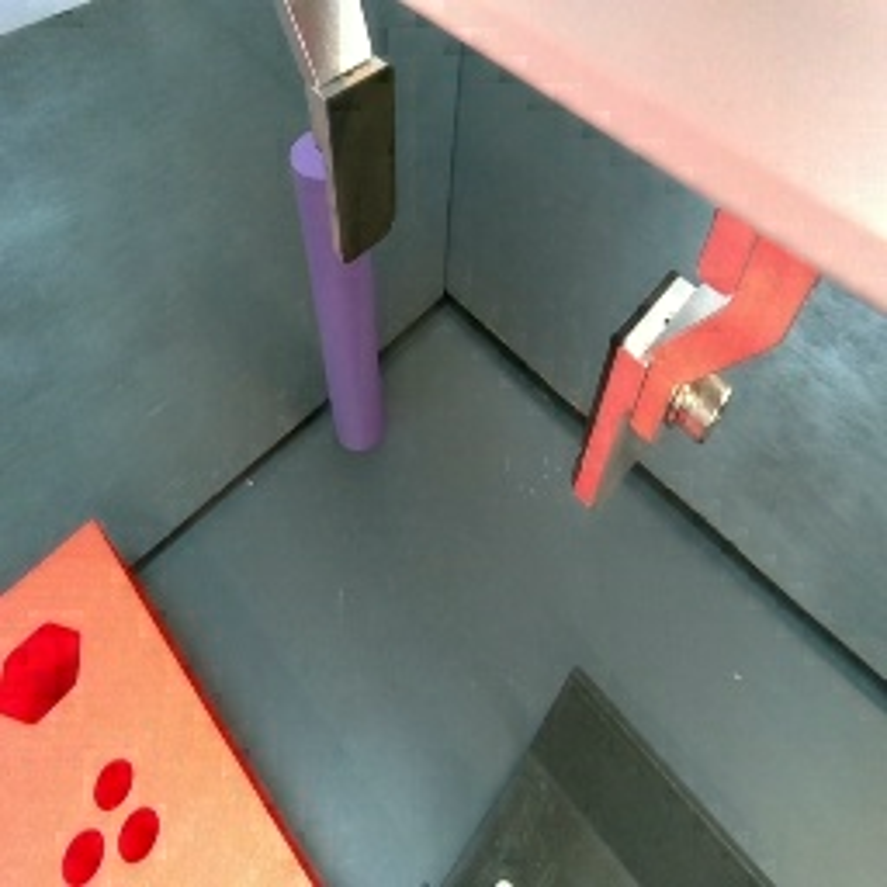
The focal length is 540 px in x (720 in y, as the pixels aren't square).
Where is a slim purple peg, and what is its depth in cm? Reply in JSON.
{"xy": [348, 306], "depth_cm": 28.5}
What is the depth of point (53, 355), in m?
0.29
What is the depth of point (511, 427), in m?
0.37
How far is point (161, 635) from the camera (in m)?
0.25
